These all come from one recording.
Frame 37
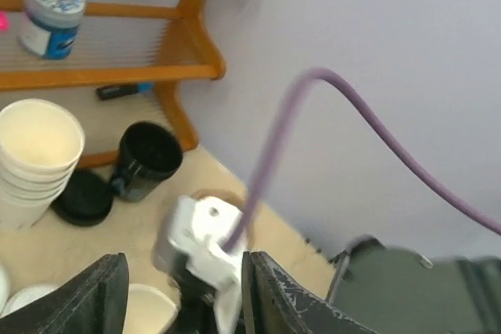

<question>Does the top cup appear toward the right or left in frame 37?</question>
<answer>left</answer>
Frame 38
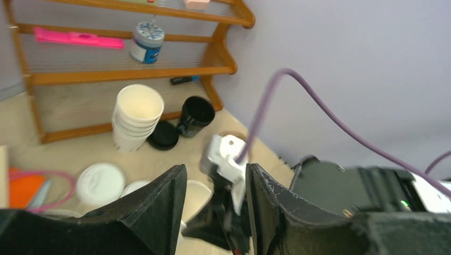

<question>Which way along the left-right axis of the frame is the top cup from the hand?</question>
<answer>left</answer>
